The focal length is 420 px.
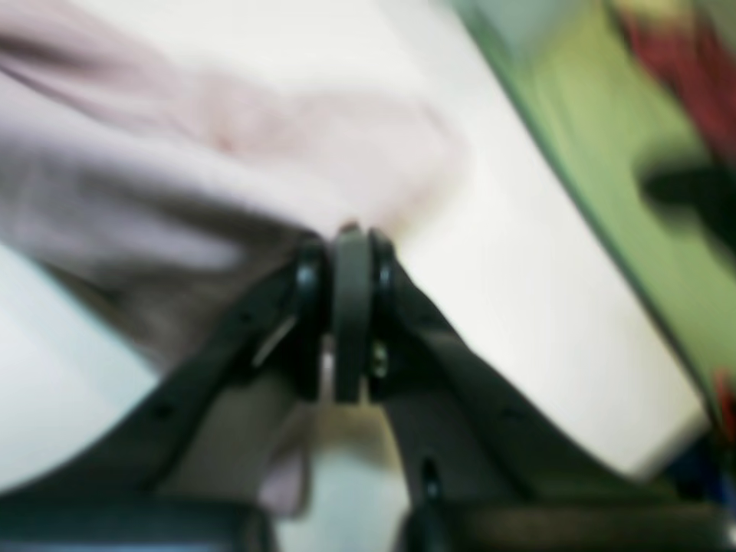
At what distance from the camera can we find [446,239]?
32.5cm

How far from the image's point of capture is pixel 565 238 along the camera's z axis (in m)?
0.376

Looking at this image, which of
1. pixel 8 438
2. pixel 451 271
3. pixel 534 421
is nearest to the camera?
pixel 534 421

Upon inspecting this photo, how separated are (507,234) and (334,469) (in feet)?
0.758

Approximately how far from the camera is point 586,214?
0.401 metres

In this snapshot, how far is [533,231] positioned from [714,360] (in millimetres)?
194

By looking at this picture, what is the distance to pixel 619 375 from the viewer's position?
32.9 centimetres

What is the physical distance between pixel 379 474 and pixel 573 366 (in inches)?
6.79

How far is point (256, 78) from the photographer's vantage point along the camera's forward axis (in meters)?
0.321

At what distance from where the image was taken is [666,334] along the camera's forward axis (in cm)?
37.0

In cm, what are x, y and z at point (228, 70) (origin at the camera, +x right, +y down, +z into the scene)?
(-10.8, -15.8, 31.3)

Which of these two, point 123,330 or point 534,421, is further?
point 123,330

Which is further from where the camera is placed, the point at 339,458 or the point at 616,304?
the point at 616,304

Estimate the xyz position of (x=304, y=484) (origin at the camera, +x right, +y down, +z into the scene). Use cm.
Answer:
(-3.3, 10.7, 21.0)

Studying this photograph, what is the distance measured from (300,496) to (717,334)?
398mm

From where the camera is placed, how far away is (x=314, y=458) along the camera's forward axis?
21.8 centimetres

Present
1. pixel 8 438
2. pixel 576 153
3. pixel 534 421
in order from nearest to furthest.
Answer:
pixel 534 421
pixel 8 438
pixel 576 153

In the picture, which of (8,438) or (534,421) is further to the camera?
(8,438)

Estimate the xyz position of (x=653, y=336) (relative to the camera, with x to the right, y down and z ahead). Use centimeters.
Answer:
(23.6, 5.1, 36.1)

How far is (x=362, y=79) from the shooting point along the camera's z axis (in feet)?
1.198

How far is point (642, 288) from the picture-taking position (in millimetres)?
383

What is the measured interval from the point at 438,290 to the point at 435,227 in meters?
0.055

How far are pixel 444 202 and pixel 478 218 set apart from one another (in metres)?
0.032
